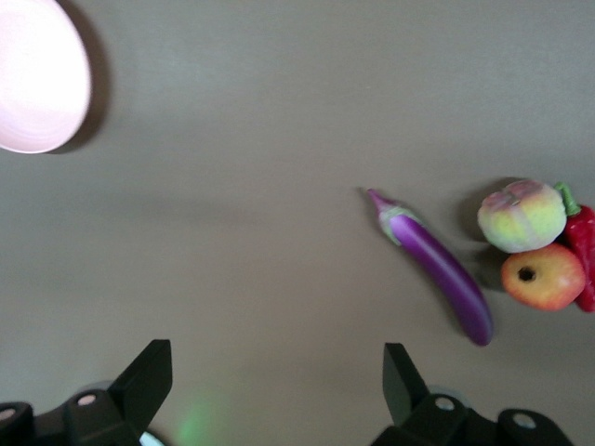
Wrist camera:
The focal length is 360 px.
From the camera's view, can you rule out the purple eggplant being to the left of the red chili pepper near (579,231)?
No

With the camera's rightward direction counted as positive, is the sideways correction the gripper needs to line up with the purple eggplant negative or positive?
Positive

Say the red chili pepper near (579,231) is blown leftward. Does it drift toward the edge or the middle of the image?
The middle

